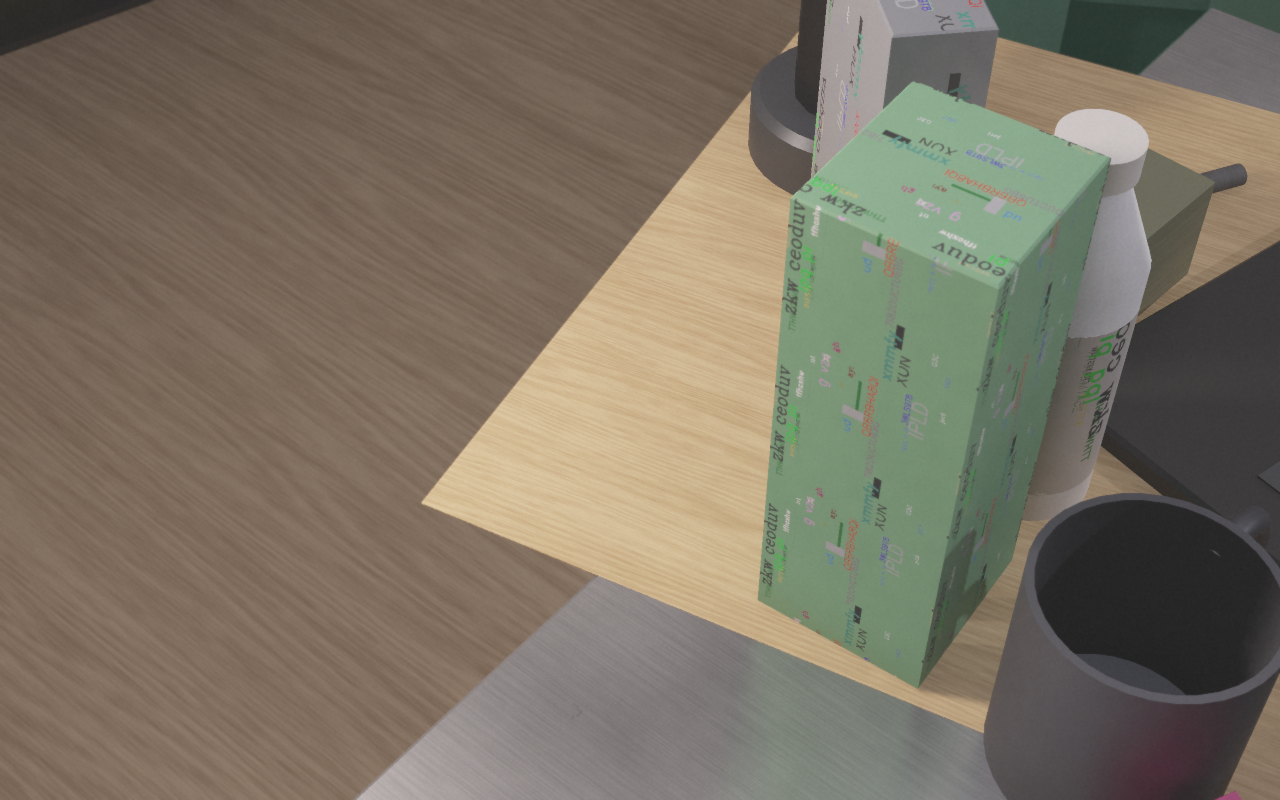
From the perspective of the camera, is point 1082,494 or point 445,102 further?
point 445,102

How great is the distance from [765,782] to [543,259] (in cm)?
147.5

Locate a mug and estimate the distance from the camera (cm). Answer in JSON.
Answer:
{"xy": [1142, 629], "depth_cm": 59.0}

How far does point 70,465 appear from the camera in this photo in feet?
5.842

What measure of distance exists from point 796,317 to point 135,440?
141.2cm

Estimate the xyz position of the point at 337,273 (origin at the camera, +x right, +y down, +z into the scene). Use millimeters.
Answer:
(-353, -148, 1993)

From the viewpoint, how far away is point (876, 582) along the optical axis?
1.892 feet

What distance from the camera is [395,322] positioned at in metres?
1.934

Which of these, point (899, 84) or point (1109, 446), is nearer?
point (899, 84)

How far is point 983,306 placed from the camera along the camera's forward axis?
472 millimetres

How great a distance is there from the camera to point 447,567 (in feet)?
5.532

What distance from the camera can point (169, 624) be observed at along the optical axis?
5.370ft

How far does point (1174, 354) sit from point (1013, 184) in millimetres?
238

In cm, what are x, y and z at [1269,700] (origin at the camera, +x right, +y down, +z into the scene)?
(22.0, 10.5, 59.7)

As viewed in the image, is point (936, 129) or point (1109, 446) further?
point (1109, 446)

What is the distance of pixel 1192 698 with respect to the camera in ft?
1.619

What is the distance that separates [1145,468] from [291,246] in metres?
1.509

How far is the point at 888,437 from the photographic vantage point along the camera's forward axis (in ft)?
1.735
